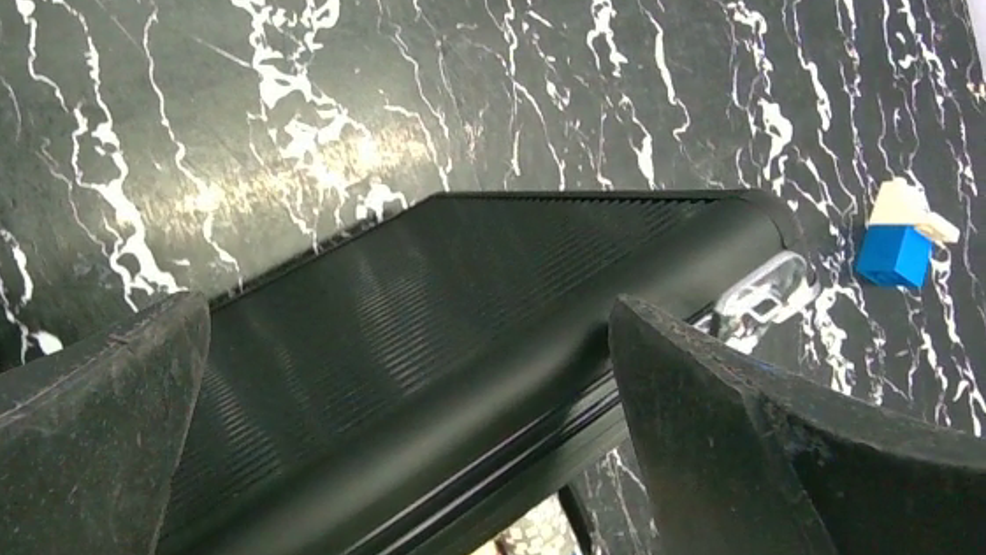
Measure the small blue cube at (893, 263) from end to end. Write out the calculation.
True span ≈ 4.6 cm
Endpoints: (892, 286), (895, 226)
Apparent span = √((895 - 892)² + (286 - 226)²) = 60 px
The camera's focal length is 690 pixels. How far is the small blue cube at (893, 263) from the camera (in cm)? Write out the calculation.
Depth = focal length · true span / apparent span = 690 · 4.6 / 60 = 52.9 cm
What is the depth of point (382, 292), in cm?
24.2
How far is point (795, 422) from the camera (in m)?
0.08
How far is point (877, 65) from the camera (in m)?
0.55
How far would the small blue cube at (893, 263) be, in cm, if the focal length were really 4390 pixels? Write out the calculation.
Depth = focal length · true span / apparent span = 4390 · 4.6 / 60 = 336.6 cm
